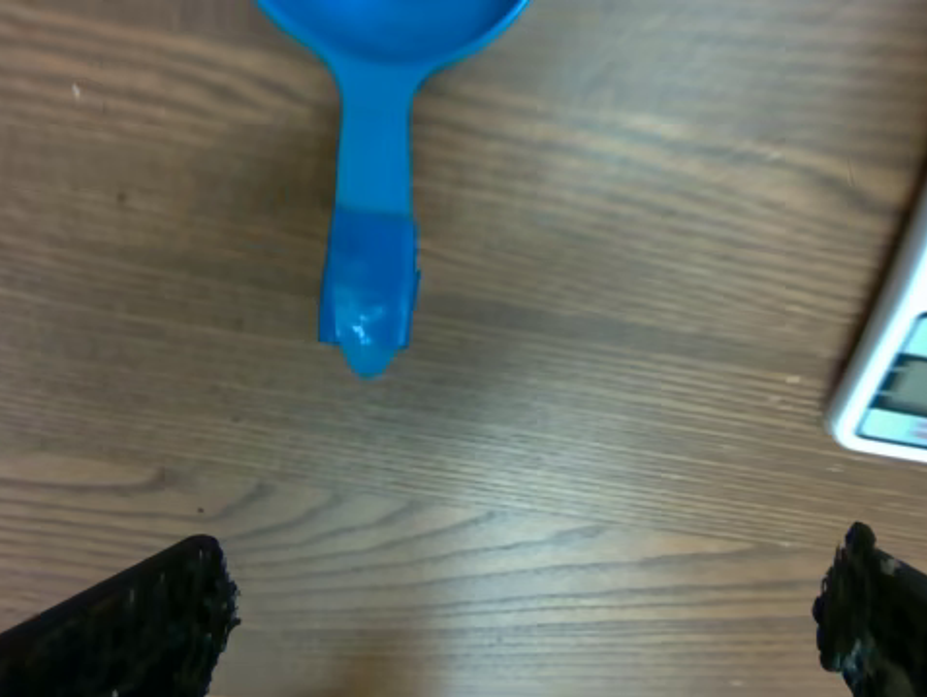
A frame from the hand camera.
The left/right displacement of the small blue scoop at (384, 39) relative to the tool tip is 4.2 centimeters to the left.
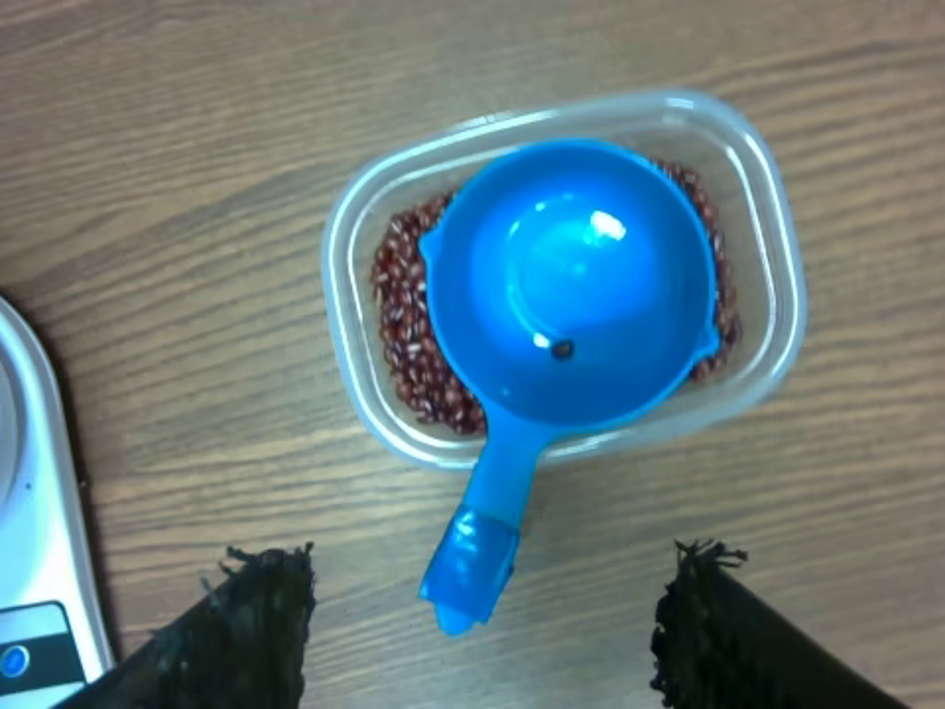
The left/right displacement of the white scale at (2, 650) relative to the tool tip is 21.7 centimeters to the left.
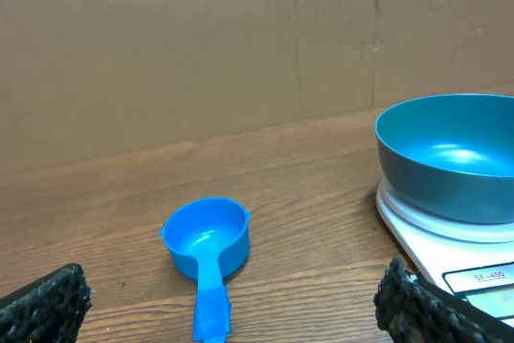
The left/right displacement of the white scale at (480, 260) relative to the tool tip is 20.0 centimeters to the right.
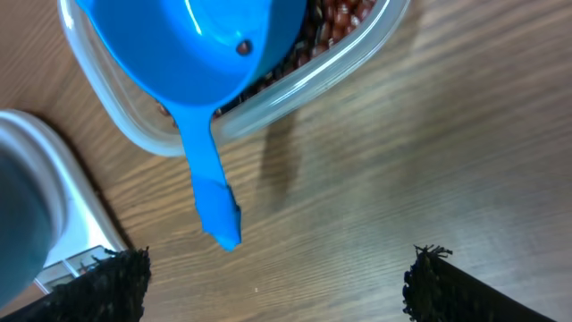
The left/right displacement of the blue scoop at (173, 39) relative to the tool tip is 5.6 centimeters to the left.
